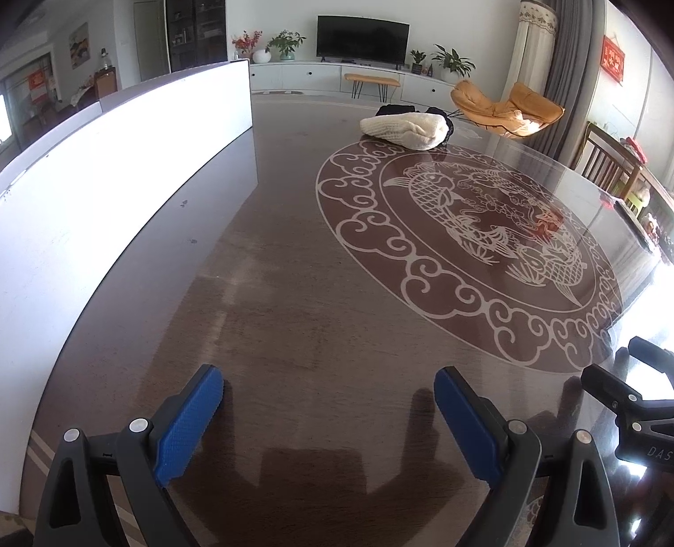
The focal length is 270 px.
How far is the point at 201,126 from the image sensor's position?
0.709 feet

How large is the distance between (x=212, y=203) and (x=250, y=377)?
0.148 meters

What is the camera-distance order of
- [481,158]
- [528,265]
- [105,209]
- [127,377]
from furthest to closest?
1. [481,158]
2. [528,265]
3. [105,209]
4. [127,377]

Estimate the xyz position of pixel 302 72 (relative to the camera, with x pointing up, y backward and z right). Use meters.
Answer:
(1.982, -2.129, -0.304)

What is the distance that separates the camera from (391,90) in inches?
84.59

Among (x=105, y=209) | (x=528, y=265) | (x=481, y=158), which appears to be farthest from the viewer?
(x=481, y=158)

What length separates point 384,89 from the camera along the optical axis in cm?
213.4

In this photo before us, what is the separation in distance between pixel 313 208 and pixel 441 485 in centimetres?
18.9

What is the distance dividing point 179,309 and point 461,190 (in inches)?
10.22

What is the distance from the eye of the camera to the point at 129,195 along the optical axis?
15.2 cm

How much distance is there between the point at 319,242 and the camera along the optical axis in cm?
17.4

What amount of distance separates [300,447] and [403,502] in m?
0.050

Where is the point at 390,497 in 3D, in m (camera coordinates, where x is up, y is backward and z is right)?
(-0.089, -0.082, 0.023)

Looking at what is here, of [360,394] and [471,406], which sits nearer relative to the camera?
[471,406]

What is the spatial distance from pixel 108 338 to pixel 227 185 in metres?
0.157

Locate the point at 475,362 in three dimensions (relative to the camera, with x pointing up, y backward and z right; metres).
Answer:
(-0.045, -0.125, 0.073)

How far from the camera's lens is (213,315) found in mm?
132

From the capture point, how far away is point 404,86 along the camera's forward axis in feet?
6.877

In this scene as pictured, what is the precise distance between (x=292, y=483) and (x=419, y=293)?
11.8 centimetres

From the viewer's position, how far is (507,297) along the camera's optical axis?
157mm

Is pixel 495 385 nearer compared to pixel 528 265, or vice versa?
pixel 495 385

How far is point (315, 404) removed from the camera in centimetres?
10.7

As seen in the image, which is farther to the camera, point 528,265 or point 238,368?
point 528,265
